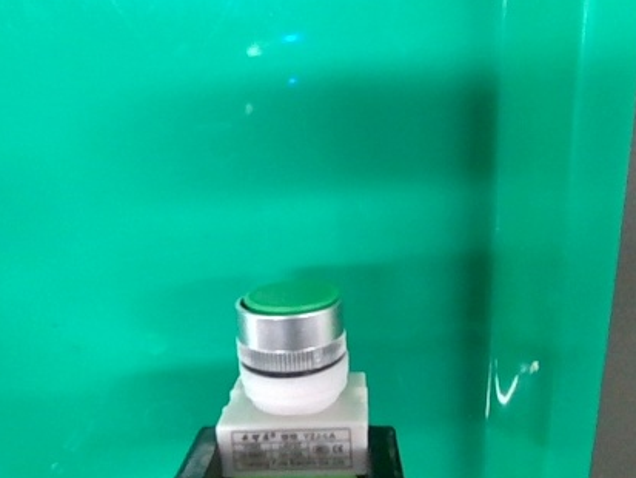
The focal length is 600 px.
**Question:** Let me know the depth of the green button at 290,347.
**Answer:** Roughly 14.0 cm.

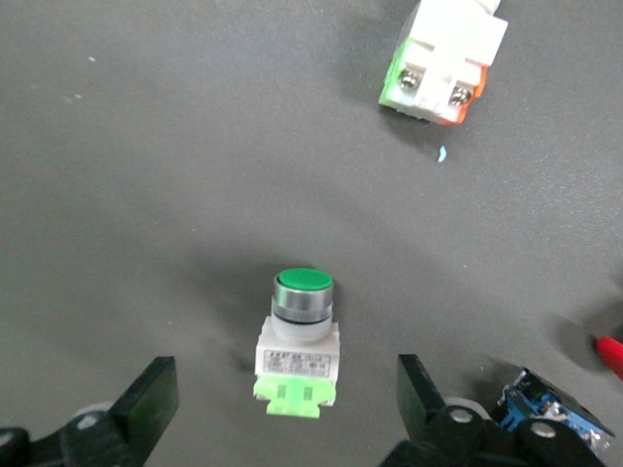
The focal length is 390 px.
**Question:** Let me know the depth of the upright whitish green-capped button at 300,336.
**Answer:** Roughly 16.5 cm.

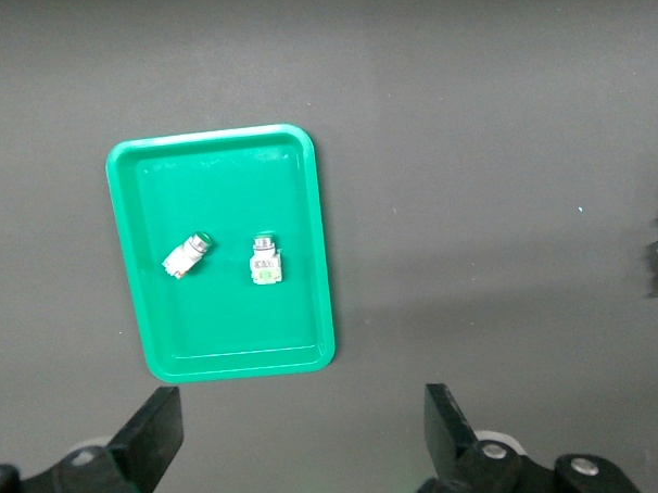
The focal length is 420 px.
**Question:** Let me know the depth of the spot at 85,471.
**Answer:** Roughly 9.9 cm.

